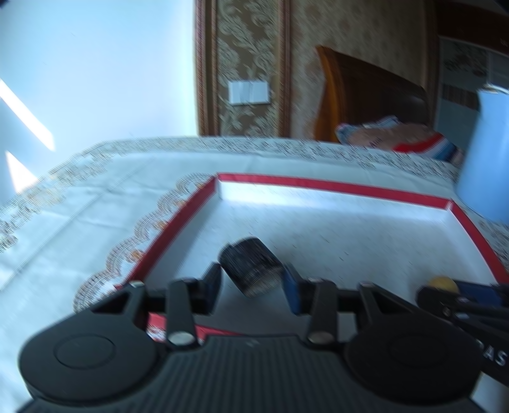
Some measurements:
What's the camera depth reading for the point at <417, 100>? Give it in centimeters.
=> 164.5 cm
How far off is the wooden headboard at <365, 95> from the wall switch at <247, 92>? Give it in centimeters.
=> 76.8 cm
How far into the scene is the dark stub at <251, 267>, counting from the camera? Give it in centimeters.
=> 13.8 cm
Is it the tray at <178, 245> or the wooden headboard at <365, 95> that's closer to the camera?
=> the tray
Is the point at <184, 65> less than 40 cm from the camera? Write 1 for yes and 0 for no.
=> 0
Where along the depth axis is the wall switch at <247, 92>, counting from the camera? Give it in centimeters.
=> 82.2 cm
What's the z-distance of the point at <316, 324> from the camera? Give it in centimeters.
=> 6.6 cm
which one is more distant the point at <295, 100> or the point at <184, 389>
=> the point at <295, 100>
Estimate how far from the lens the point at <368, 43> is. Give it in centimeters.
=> 112.9 cm
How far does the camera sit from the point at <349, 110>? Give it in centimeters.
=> 106.2 cm
